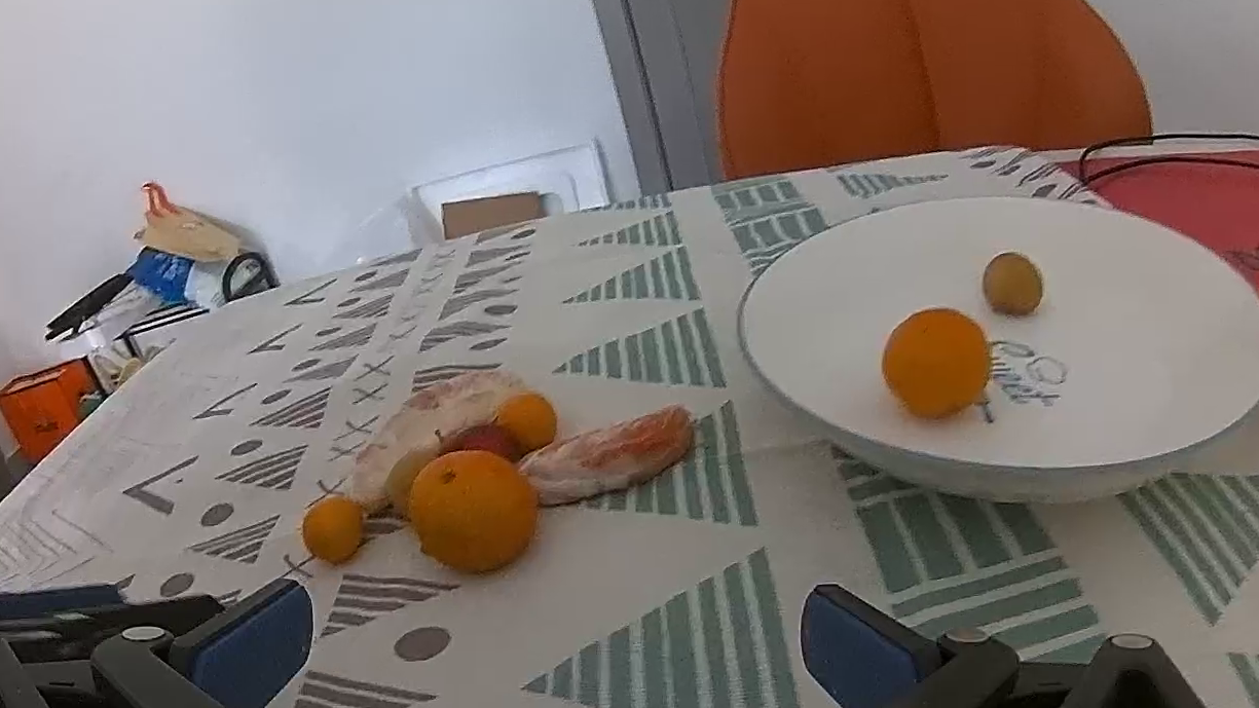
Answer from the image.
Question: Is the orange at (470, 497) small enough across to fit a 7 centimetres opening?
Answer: yes

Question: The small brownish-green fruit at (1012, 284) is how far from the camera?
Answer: 27.6 centimetres

